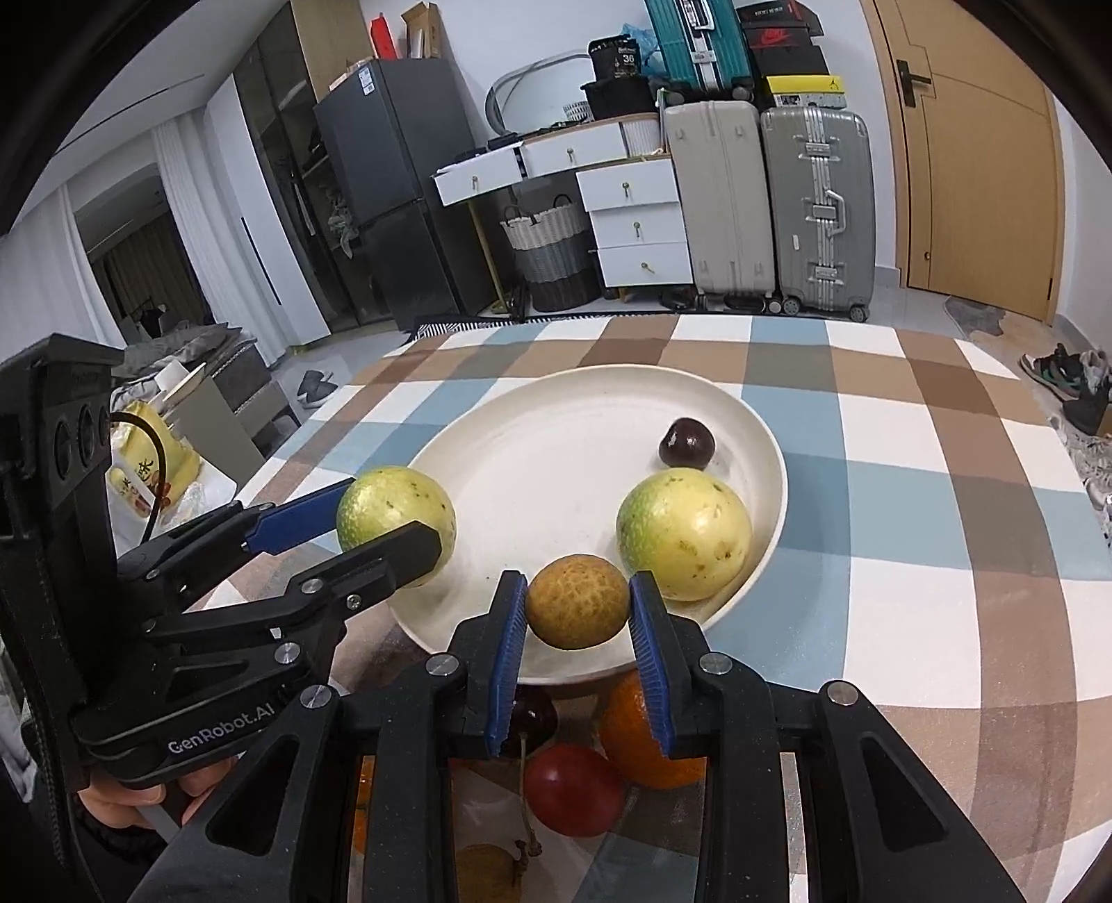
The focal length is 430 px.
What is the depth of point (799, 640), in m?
0.148
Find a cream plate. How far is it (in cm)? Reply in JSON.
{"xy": [538, 468], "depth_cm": 26.3}
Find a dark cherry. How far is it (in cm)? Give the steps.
Pixel: (689, 443)
Opposite edges: (661, 440), (715, 445)
Apparent size = √((715 − 661)² + (445 − 440)²) = 54 px
True size ≈ 3.0 cm
Distance = focal length × true size ÷ apparent size = 430 × 3.0 ÷ 54 = 23.9 cm
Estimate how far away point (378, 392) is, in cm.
43.7
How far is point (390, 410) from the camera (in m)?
0.390
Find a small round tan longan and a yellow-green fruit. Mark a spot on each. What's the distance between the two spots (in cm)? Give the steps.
Small round tan longan: pixel (577, 606), depth ≈ 11.4 cm
Yellow-green fruit: pixel (685, 528), depth ≈ 14.4 cm
Offset in the image plane ≈ 4.2 cm
Depth offset = 14.4 − 11.4 = 3.0 cm
Straight-line distance = √(offset in the image plane² + depth offset²) = √(4.2² + 3.0²) = 5.2 cm
